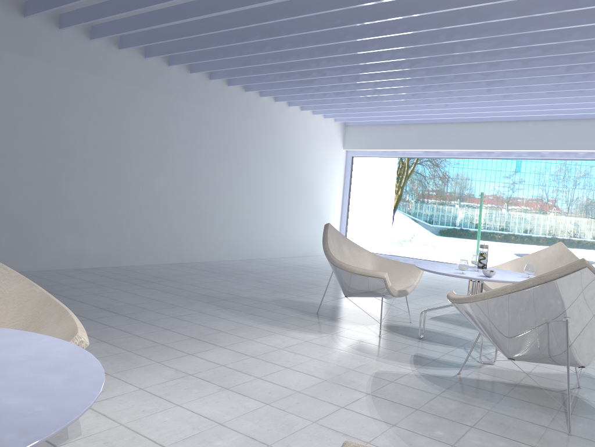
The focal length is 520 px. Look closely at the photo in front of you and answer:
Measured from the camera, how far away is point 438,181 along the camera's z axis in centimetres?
1049

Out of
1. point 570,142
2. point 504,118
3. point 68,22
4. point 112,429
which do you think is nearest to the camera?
point 112,429

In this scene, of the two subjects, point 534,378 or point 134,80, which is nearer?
point 534,378

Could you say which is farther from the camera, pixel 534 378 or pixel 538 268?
pixel 538 268

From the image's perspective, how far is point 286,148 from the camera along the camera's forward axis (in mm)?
8386

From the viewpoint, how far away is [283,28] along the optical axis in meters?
4.84

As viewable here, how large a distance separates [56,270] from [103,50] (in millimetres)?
2422

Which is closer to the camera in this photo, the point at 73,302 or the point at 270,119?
the point at 73,302

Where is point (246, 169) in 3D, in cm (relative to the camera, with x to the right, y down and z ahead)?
(-76, -80, 764)

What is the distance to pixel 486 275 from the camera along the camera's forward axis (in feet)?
10.5

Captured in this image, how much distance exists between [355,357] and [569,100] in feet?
17.1

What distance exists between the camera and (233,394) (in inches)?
92.8

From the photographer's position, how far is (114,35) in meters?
5.28

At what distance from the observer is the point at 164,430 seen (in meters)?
1.94

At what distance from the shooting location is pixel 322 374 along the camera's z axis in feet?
8.99

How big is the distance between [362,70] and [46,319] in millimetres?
4977

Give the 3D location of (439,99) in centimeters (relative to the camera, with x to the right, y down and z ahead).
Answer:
(198, -172, 719)

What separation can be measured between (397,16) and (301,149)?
463 centimetres

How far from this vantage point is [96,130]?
222 inches

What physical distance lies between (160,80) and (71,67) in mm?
1147

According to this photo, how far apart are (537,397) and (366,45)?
366 cm

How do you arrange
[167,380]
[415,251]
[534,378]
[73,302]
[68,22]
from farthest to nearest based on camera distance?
[415,251], [68,22], [73,302], [534,378], [167,380]

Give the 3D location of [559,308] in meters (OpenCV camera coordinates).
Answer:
(1.18, 0.38, 2.32)
